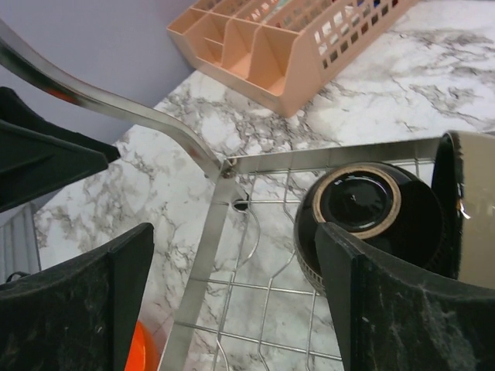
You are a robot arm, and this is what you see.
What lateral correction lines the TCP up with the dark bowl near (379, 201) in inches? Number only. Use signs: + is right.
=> 3.3
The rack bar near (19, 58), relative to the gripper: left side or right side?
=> left
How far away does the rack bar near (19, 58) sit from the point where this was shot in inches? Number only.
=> 6.0
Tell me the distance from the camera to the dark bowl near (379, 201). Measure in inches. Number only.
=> 7.1
